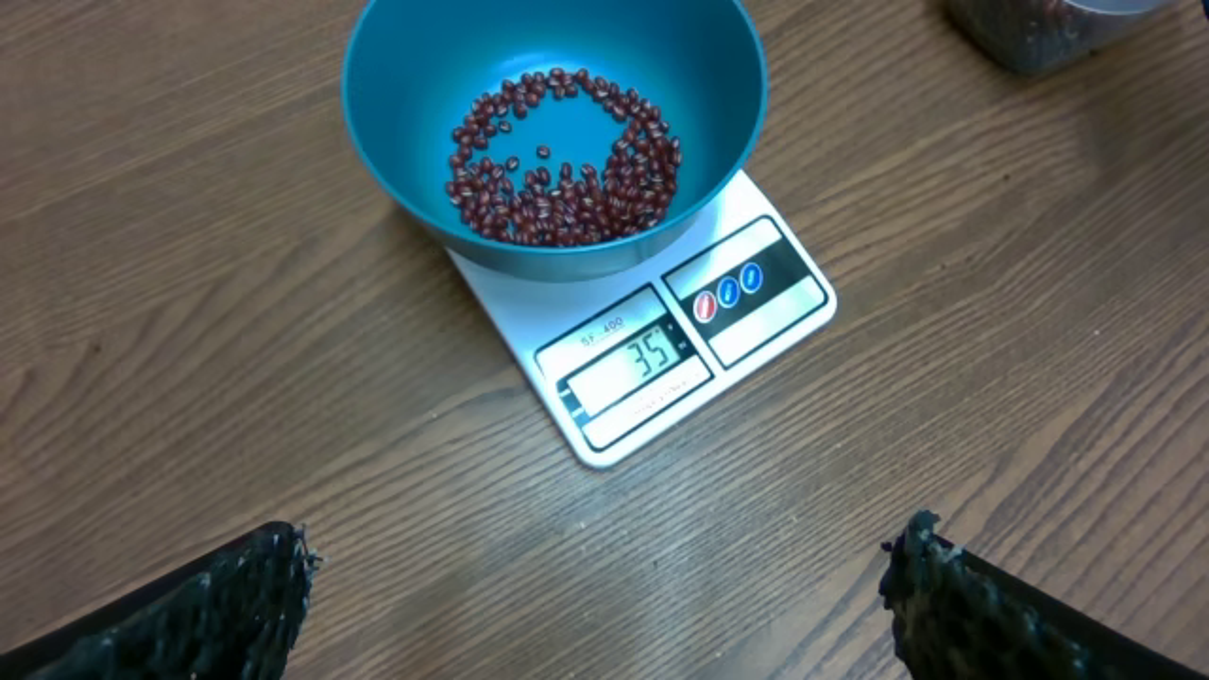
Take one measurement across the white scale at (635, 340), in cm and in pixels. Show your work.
Real size ≈ 15.1 cm
Opposite edges: (522, 366), (773, 207)
Apparent size = √((773 - 522)² + (366 - 207)²) = 297 px
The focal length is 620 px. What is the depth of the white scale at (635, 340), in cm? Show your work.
Depth = focal length · real size / apparent size = 620 · 15.1 / 297 = 31.5 cm
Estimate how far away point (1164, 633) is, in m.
0.273
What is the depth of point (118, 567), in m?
0.270
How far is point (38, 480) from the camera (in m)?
0.282
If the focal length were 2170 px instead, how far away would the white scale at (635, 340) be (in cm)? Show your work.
Depth = focal length · real size / apparent size = 2170 · 15.1 / 297 = 110.3 cm
